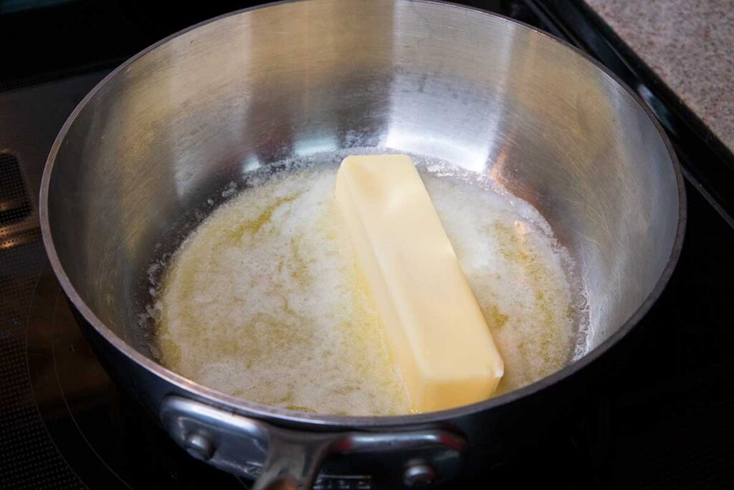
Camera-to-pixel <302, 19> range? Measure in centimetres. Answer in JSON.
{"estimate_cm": 44.5}
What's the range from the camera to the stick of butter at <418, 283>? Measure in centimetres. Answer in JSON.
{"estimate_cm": 39.4}
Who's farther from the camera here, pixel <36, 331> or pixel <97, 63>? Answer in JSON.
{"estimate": "pixel <97, 63>"}
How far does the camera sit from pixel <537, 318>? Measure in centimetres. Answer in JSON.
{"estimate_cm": 42.0}
